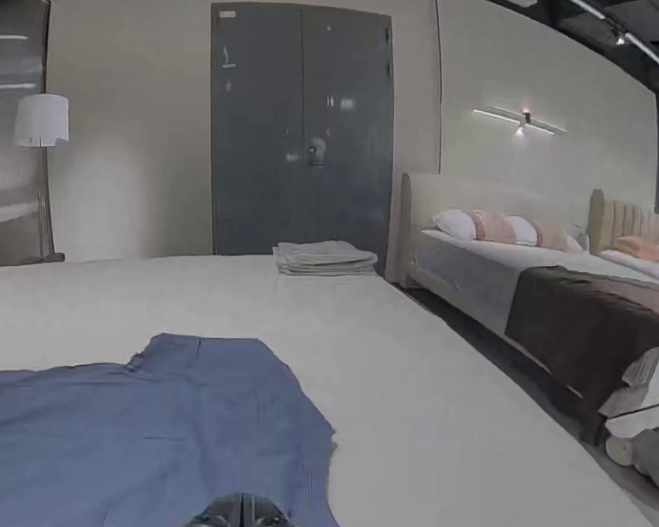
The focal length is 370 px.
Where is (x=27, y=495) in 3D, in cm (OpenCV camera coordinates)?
(-26.7, 20.2, 21.0)

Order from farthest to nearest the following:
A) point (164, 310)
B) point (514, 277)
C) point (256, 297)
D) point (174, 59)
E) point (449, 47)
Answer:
point (449, 47)
point (174, 59)
point (514, 277)
point (256, 297)
point (164, 310)

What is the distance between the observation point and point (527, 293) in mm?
1643

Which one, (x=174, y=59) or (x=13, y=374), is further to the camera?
(x=174, y=59)

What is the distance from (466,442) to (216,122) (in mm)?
2840

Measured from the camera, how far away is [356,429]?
1.296 feet

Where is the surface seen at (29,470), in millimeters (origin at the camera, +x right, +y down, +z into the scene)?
(-290, 194, 241)

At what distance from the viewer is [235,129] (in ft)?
9.027

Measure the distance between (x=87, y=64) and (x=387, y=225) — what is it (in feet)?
9.212

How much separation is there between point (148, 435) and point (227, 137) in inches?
107.91

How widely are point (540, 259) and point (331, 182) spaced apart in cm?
167.5

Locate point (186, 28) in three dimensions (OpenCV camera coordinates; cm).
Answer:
(-100.1, -192.3, 249.1)

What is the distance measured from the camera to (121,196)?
102.77 inches

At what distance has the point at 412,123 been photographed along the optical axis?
304.7 centimetres

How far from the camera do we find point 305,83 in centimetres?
280.1

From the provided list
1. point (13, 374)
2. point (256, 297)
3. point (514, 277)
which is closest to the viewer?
point (13, 374)

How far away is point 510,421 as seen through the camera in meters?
0.434

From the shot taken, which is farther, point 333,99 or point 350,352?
point 333,99

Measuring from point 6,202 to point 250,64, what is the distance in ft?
6.718

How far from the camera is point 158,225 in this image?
273.2 cm

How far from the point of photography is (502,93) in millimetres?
3139

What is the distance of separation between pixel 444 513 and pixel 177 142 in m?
2.928

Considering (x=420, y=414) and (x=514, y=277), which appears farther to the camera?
(x=514, y=277)
